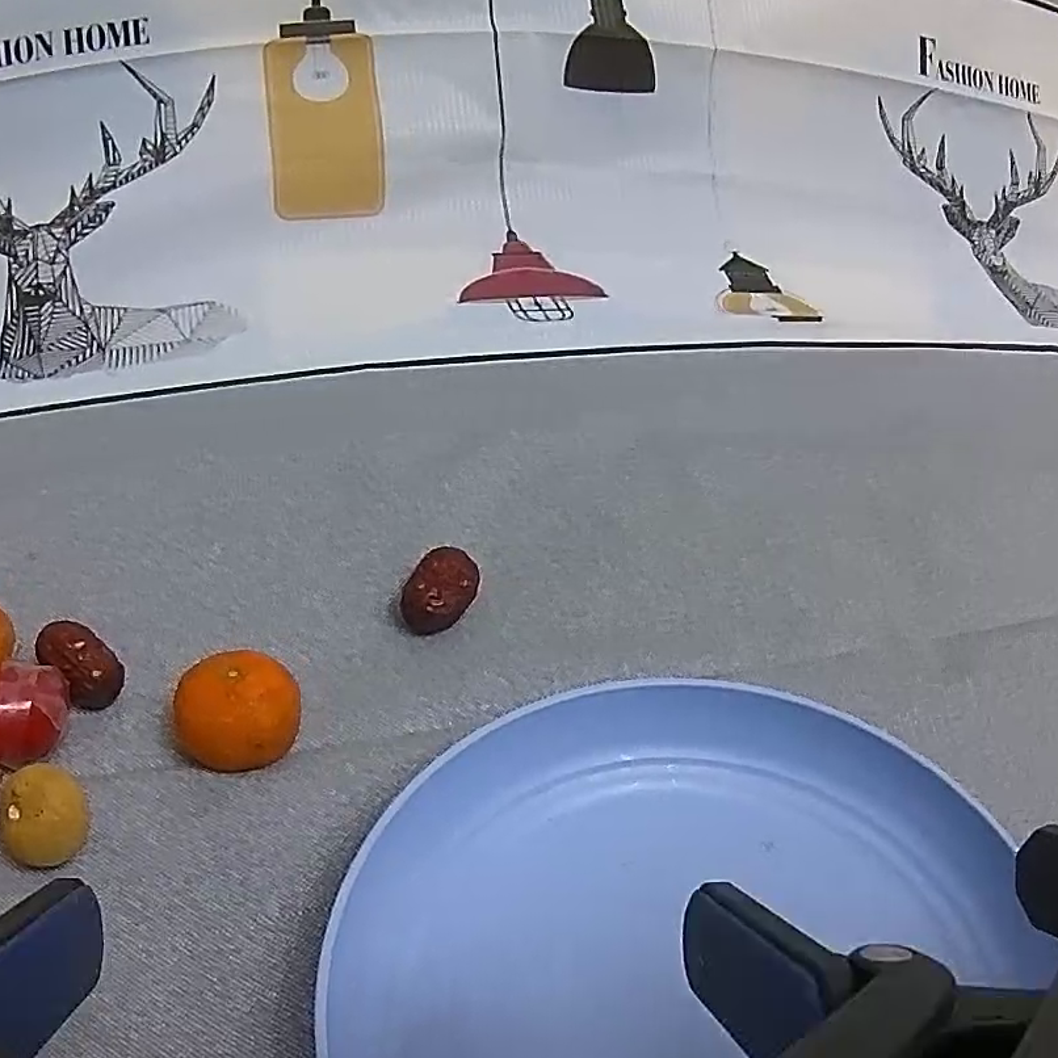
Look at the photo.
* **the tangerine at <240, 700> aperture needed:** 4 cm
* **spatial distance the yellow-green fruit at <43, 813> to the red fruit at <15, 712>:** 4 cm
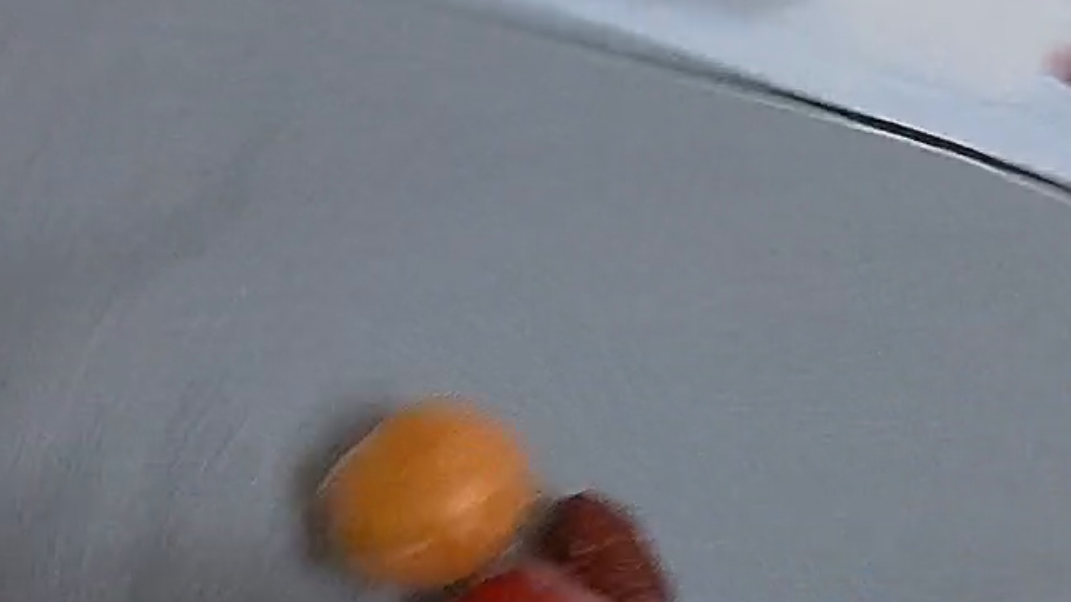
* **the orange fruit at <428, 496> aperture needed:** 4 cm
